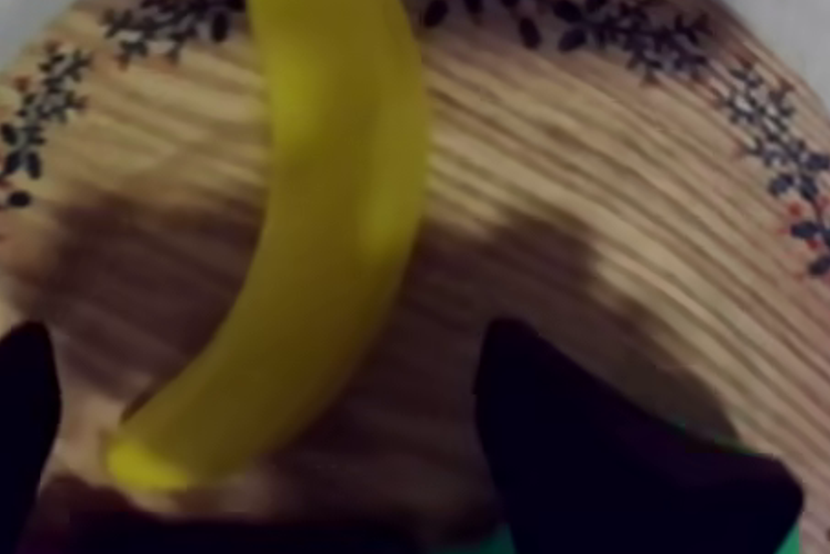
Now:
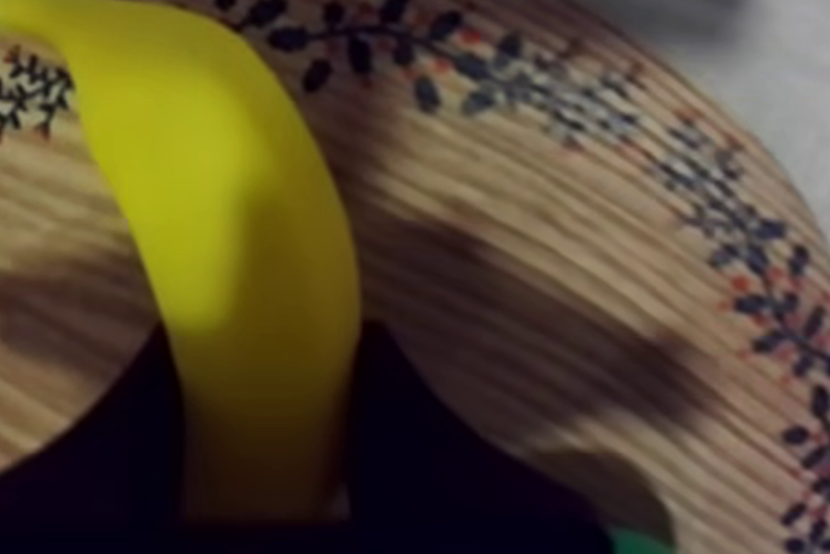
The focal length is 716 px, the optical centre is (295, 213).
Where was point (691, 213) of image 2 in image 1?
[752, 145]
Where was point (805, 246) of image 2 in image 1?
out of view
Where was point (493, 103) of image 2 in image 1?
[585, 42]
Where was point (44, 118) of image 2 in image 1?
[173, 46]
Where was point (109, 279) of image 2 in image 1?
[226, 202]
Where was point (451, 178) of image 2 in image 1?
[550, 108]
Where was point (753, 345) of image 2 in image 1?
[808, 269]
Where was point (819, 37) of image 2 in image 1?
out of view
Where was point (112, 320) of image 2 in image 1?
[225, 242]
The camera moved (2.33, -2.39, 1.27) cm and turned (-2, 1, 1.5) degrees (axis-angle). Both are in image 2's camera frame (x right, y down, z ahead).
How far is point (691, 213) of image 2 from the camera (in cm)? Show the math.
In image 1: (752, 145)
Lens distortion: too large to triangulate
Depth ≈ 13.1 cm
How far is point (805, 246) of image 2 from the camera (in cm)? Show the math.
In image 1: out of view, so can't triangulate
Depth ≈ 12.5 cm
